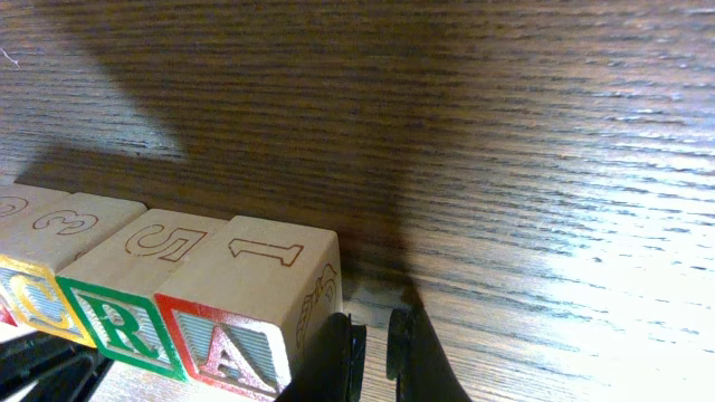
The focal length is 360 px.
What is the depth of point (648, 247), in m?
0.068
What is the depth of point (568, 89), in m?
0.059
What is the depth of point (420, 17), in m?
0.061
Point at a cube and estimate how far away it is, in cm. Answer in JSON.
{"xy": [247, 300], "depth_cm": 7.2}
